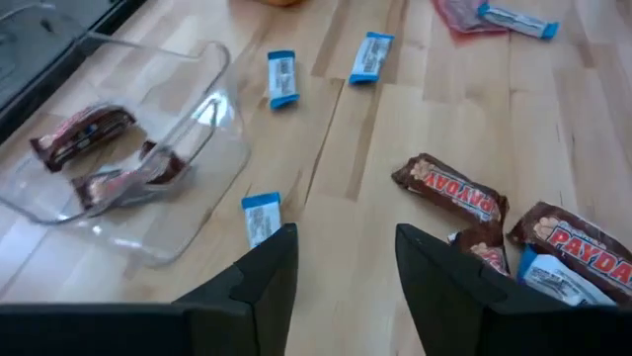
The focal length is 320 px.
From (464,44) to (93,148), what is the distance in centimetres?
44.2

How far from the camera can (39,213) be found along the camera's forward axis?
0.992 ft

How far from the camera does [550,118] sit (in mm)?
313

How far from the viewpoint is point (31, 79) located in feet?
1.272

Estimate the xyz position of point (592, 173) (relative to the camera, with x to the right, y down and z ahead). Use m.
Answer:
(0.238, -0.007, 0.275)

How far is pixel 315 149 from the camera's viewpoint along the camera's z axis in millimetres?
316

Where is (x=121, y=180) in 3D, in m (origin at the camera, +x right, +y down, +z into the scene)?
(-0.174, -0.001, 0.281)

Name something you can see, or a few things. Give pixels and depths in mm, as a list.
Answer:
- blue-and-white bar (261, 215): 267 mm

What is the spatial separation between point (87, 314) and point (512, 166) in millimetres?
321

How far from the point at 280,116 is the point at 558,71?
12.12 inches

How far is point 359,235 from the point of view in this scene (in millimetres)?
263

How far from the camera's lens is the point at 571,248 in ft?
0.725

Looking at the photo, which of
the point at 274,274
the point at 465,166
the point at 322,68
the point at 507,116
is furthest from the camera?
the point at 322,68

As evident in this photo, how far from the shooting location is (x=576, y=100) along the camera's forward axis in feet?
1.059

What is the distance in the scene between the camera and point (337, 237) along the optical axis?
263mm

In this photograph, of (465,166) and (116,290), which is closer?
(116,290)

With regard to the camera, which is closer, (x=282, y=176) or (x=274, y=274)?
(x=274, y=274)

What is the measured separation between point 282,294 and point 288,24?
43.8 cm
